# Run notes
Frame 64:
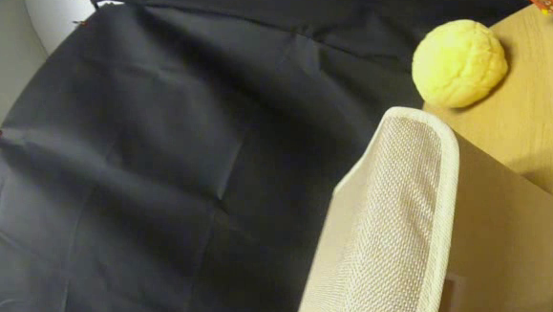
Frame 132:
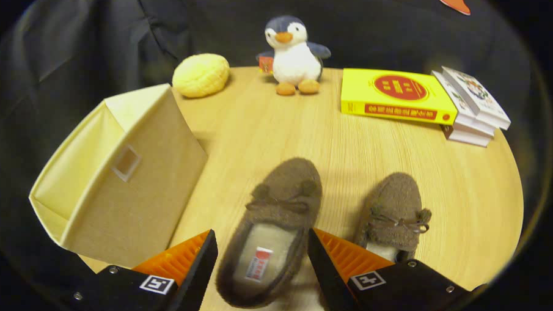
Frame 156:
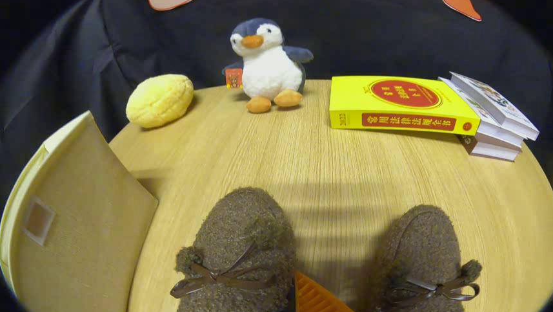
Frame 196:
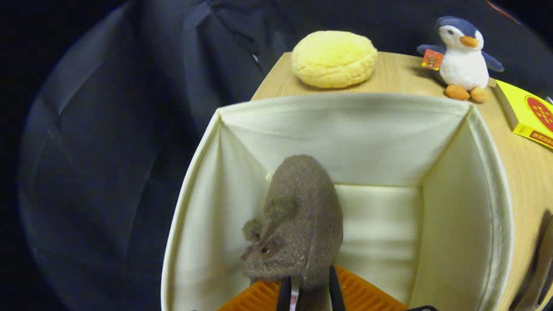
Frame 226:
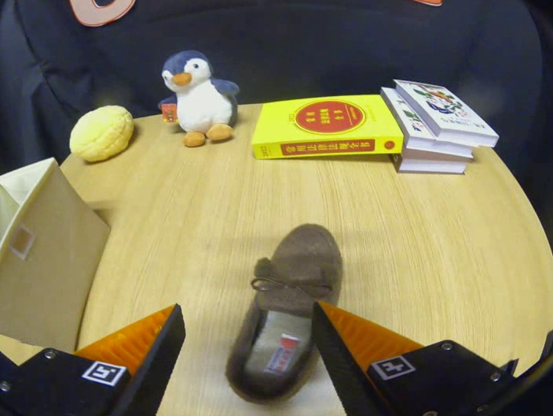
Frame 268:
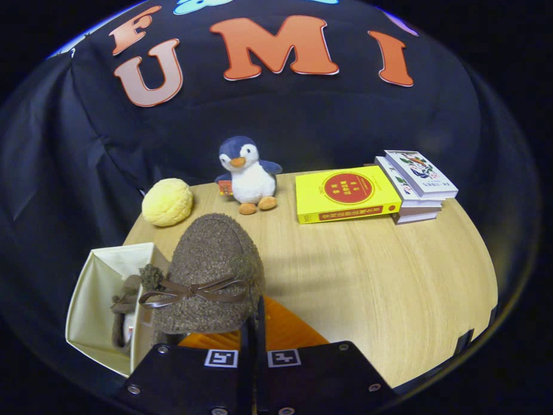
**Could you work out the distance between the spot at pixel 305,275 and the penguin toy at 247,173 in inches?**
They're about 13 inches apart.

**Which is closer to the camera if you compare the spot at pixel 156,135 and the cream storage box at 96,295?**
The cream storage box at 96,295 is nearer.

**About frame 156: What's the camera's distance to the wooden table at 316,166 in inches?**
Its depth is about 11 inches.

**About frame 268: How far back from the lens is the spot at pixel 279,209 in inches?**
Somewhere near 21 inches.

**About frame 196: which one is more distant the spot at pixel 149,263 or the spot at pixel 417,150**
It's the spot at pixel 149,263.

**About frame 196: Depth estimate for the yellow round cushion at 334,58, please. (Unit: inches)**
It's roughly 12 inches from the lens.

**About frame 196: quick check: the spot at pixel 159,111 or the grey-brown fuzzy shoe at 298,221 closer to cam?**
Closer: the grey-brown fuzzy shoe at 298,221

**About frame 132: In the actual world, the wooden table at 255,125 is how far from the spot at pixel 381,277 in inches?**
approx 16 inches

